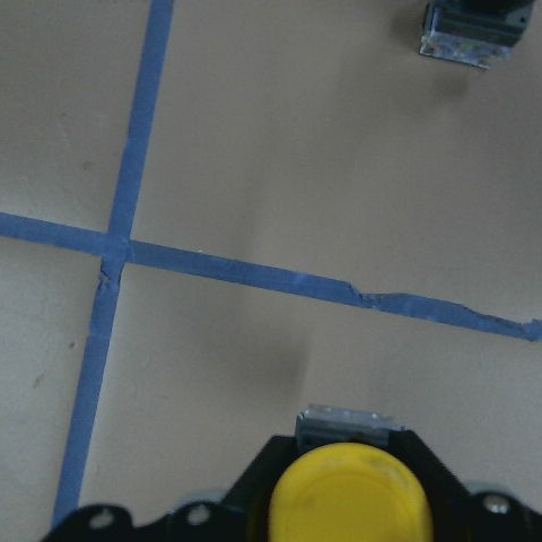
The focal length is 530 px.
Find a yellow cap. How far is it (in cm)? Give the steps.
Pixel: (346, 491)
Edge pixels: (273, 492), (424, 492)
Size in the image = 424 - 273 = 151 px
Actual size ~ 3.4 cm
Distance from the camera = focal length * actual size / size in the image = 530 * 3.4 / 151 = 11.9 cm
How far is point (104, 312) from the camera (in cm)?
22.9
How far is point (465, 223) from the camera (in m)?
0.23
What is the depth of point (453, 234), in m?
0.23
